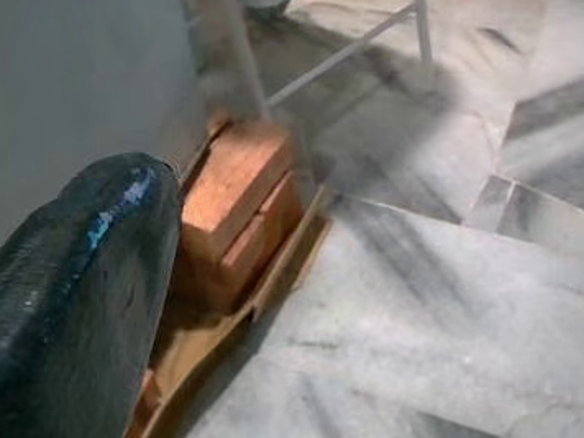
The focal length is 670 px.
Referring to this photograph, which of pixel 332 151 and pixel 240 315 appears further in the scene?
pixel 332 151

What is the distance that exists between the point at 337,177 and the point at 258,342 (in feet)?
1.058

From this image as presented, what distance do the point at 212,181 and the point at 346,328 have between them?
0.282 metres

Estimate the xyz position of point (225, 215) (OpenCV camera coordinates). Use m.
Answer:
(-0.082, -0.006, 0.846)

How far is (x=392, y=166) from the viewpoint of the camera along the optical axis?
1137 mm

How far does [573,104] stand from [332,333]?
2.210ft

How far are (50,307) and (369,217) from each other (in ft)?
3.329

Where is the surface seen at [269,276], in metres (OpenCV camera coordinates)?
(-0.028, 0.075, 0.916)

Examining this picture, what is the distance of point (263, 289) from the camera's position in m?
0.905

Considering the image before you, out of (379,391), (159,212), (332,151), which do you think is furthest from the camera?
(332,151)

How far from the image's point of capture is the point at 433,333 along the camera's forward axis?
0.939 meters

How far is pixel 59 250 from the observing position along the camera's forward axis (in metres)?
0.072

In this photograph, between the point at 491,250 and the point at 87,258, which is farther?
the point at 491,250

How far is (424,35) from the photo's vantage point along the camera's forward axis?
118.6 cm

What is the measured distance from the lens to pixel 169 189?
0.332ft

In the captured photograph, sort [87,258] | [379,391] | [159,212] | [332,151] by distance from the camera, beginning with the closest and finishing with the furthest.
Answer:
[87,258] < [159,212] < [379,391] < [332,151]

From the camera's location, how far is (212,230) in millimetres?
833

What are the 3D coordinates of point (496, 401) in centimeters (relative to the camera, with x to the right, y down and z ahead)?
(26.9, 23.8, 87.7)

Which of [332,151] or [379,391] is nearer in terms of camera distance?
[379,391]

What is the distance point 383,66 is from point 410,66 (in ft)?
0.187

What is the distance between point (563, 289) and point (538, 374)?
146 mm

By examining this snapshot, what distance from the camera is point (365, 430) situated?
2.842 feet

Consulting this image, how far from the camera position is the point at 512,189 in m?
1.092
